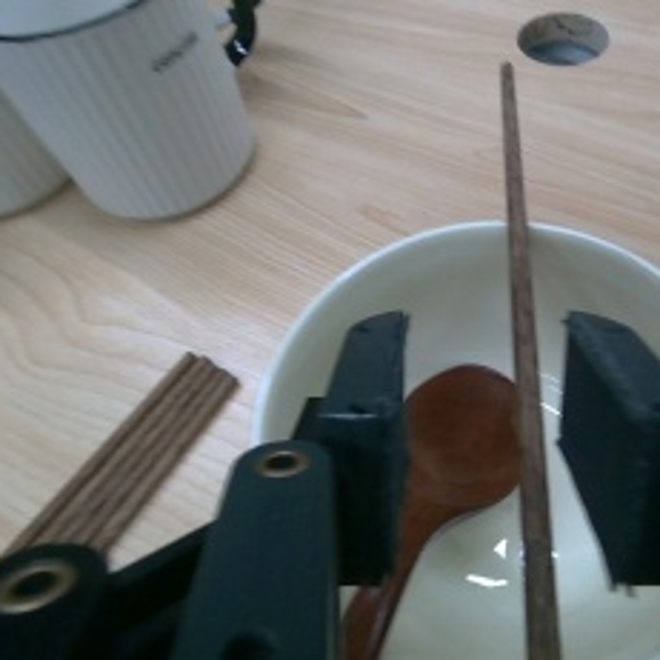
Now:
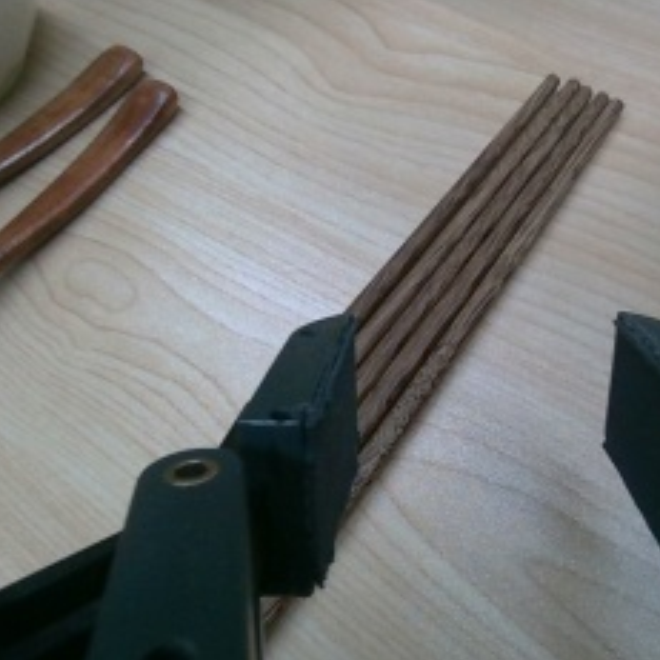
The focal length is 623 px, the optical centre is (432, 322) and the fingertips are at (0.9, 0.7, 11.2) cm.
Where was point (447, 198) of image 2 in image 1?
[77, 475]
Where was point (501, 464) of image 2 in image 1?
out of view
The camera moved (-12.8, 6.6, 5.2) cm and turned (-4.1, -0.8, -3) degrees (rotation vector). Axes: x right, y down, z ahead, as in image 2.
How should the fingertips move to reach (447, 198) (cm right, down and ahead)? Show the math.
Same point in image 1: (77, 475)
Lens distortion: small
Without the rotation = (77, 475) rotated by (4.1, 0.8, 3) degrees = (87, 409)
Shift in x = 87 - 447 = -360 px
Pixels from centre = 87 - 432 = -345 px
Depth = (focal length · move right - pixels from centre · move ahead) / shift = (623 · (-12.8) - (-345) · 5.2) / (-360) = (-7974.4 - (-1794)) / (-360) = -6180.4 / (-360) = 17.2 cm
Right of the camera = (x - centre x) · depth / focal length = (447 - 432) · 17.2 / 623 = 0.4 cm
Down from the camera = (y - centre y) · depth / focal length = (198 - 322) · 17.2 / 623 = -3.4 cm
From the fingertips = (right, down, depth) - fingertips = (0.4, -3.4, 17.2) - (0.9, 0.7, 11.2) = (-0.5, -4.1, 6.0) cm
Between the fingers? no
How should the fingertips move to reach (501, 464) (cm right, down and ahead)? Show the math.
Same point in image 1: out of view, so can't triangulate
Depth by eye ≈ 14.0 cm
Right of the camera = (x - centre x) · depth / focal length = (501 - 432) · 14.0 / 623 = 1.6 cm
Down from the camera = (y - centre y) · depth / focal length = (464 - 322) · 14.0 / 623 = 3.2 cm
From the fingertips = (right, down, depth) - fingertips = (1.6, 3.2, 14.0) - (0.9, 0.7, 11.2) = (0.7, 2.5, 2.8) cm
Between the fingers? no
